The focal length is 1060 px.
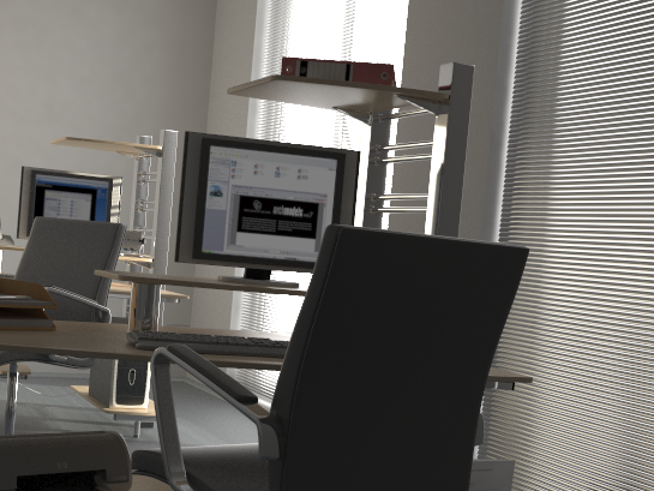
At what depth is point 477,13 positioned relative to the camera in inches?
179

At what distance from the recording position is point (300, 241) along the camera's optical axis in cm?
313

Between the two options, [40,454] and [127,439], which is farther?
[127,439]

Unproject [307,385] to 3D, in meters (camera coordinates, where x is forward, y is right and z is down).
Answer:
(1.86, -0.03, 0.25)

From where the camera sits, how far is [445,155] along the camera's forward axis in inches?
119

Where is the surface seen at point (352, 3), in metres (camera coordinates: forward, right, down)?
(5.79, 0.13, -1.29)

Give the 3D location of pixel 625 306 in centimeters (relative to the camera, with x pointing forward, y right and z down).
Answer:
(365, 103, 21)

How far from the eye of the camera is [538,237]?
13.5 feet

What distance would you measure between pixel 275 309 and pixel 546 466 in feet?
9.91

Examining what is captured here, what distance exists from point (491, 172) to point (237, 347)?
81.7 inches

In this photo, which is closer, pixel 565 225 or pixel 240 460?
pixel 240 460

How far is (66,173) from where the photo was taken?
560 centimetres

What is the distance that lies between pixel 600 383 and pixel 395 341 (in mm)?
1987

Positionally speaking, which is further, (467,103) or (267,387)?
(267,387)

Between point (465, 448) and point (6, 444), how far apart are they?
1.26 m

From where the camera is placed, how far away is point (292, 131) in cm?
638

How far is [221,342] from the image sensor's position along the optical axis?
2617mm

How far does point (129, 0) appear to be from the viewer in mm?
7356

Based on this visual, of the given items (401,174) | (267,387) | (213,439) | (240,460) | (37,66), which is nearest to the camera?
(240,460)

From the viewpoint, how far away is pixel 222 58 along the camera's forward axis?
7.43m

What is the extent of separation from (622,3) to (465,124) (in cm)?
114

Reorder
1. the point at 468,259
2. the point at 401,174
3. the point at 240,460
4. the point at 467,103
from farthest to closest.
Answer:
the point at 401,174
the point at 467,103
the point at 240,460
the point at 468,259

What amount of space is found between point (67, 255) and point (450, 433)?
106 inches
